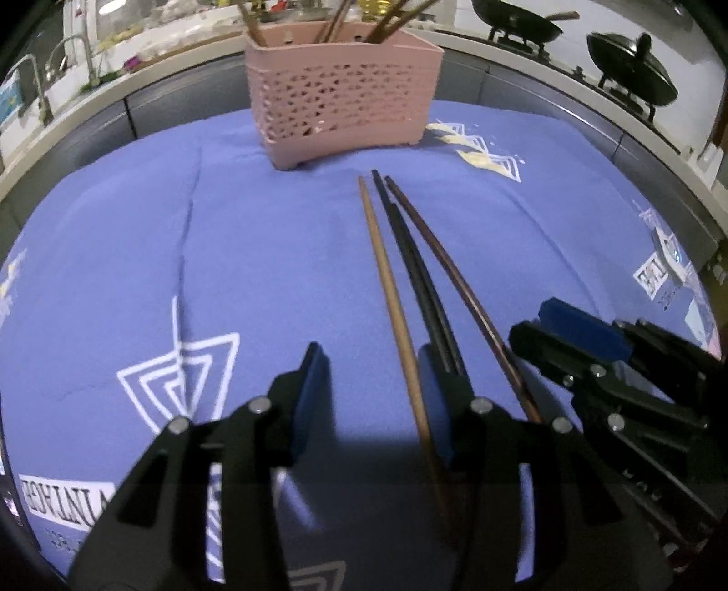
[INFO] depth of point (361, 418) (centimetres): 11.5
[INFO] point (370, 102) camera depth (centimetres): 19.2
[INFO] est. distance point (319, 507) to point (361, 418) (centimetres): 4.7
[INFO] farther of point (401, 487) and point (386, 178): point (386, 178)
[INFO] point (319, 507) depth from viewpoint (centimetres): 9.1
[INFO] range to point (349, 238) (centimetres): 17.0
